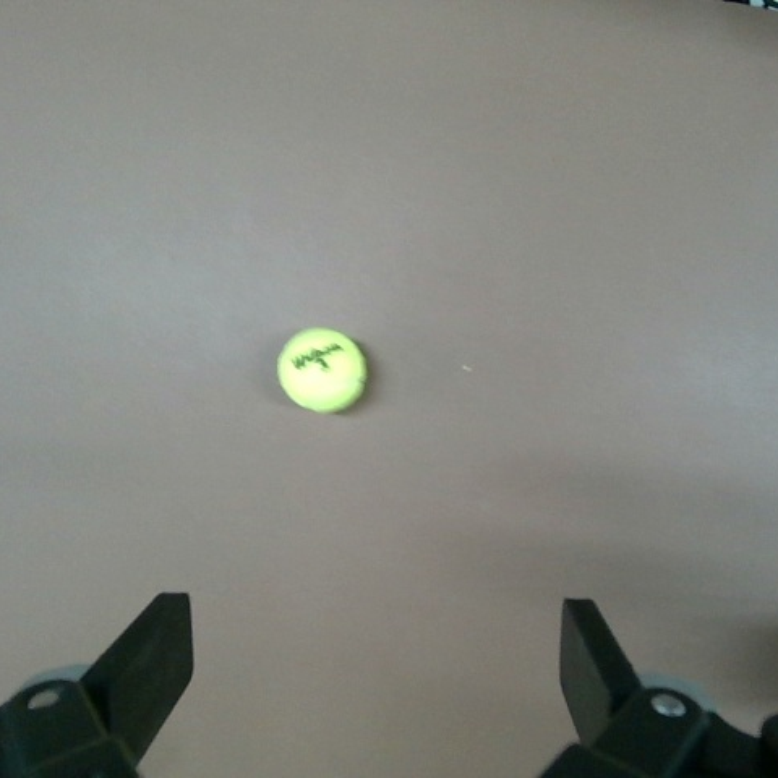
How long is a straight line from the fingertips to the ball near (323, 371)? about 349 millimetres
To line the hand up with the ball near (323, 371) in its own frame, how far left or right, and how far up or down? left by 64 millimetres; up by 52 millimetres
